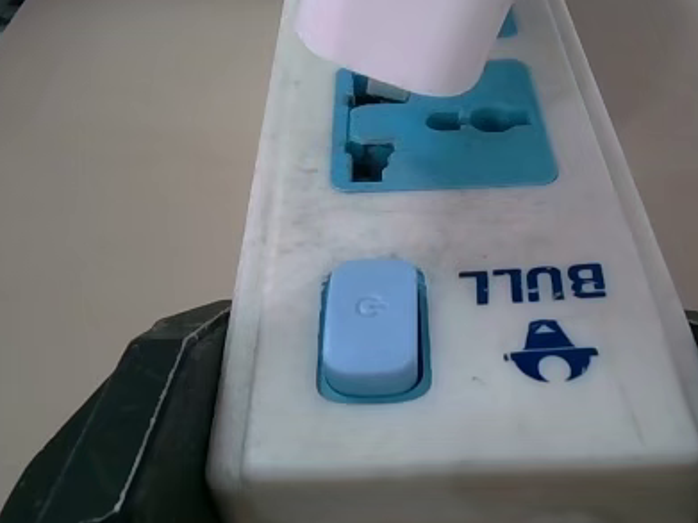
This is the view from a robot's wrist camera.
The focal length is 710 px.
The estimated depth of point <238, 325> from the camera is 3.4 in.
The distance from the camera to point <573, 247> is 3.5 in.
The nearer to the camera, of point <541, 291> and point <343, 154>, is point <541, 291>.
The distance from the camera to the power strip near <447, 295> comes out to 3.4 in.
Point <407, 190> appears at a camera distance of 3.9 in.
